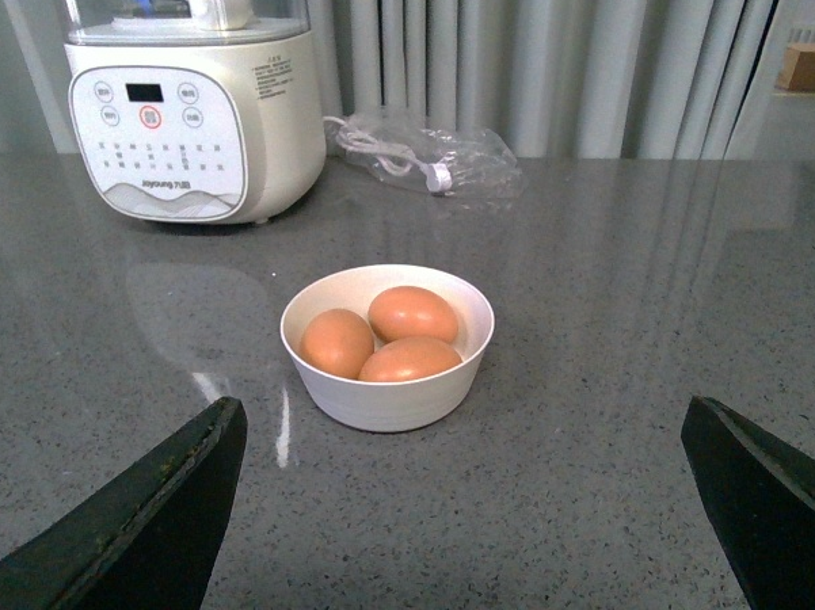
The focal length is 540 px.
The gap between the jaw tips and the top egg at (x=407, y=311) is about 22.3 centimeters.
Measured against the claw, the white bowl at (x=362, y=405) lies left.
From where the picture was taken, the white bowl is about 26.6 centimeters away.
